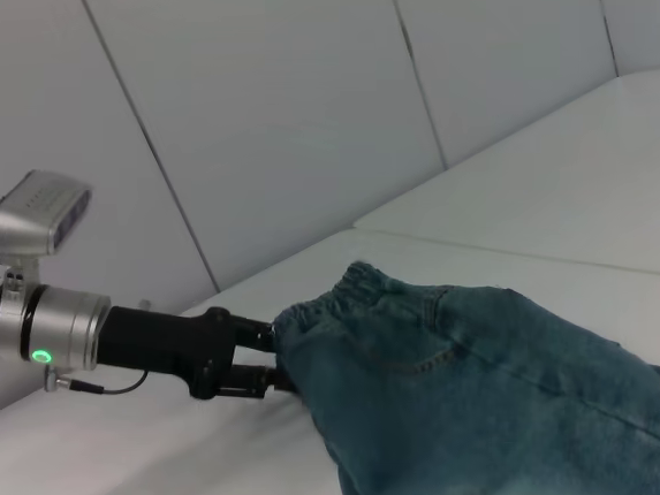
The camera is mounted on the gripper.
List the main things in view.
robot arm with gripper, denim garment, white surface, white wall panels

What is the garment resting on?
The garment is lying on a white flat surface.

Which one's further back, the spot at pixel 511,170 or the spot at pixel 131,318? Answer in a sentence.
Ranking the spot at pixel 511,170 and the spot at pixel 131,318 by depth, the farther comes out as the spot at pixel 511,170.

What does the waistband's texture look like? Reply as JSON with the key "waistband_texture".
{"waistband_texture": "gathered"}

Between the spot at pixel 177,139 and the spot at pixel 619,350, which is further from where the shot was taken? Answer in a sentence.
Out of the spot at pixel 619,350 and the spot at pixel 177,139, the one further from the camera is the spot at pixel 177,139.

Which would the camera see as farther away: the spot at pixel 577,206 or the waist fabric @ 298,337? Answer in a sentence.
Checking the spot at pixel 577,206 against the waist fabric @ 298,337, the farther from the camera turns out to be the spot at pixel 577,206.

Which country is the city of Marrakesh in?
Marrakesh is in Morocco.

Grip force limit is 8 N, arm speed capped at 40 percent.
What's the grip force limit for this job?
8 N

